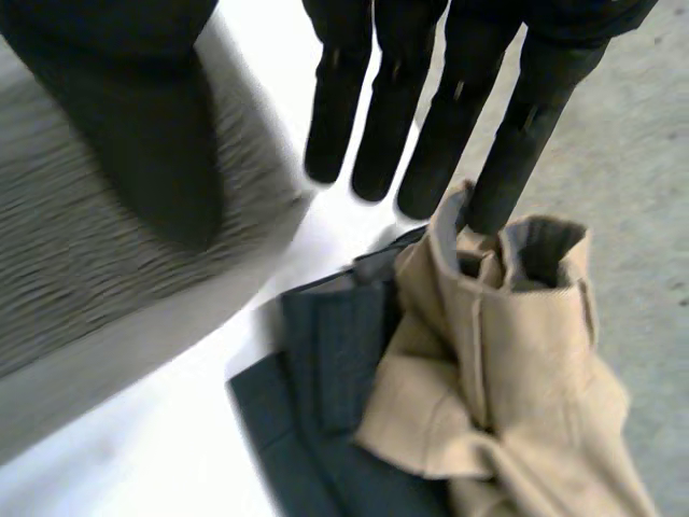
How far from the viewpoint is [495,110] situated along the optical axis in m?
0.51

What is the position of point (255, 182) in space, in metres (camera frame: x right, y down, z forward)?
(-0.047, -0.040, 0.235)

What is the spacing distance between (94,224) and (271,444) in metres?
0.11

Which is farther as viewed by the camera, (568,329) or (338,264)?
(338,264)

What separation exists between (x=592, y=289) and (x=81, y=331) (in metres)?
0.56

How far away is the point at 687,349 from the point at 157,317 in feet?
1.96

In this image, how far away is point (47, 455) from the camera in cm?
12.2

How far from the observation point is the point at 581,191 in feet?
1.64

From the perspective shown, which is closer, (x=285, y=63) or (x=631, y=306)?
(x=285, y=63)

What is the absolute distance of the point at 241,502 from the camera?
16.7 centimetres

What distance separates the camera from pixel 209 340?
0.586 feet

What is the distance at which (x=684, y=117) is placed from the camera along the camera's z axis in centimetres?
43.9

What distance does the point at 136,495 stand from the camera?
137mm

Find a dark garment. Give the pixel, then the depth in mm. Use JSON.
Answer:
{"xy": [324, 367], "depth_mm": 171}

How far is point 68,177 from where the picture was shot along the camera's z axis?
0.15m

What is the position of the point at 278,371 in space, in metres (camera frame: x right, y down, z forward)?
(-0.027, 0.051, 0.185)

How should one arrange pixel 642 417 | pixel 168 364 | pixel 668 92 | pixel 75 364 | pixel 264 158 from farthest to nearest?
pixel 642 417
pixel 668 92
pixel 264 158
pixel 168 364
pixel 75 364

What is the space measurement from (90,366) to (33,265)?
3.7 cm
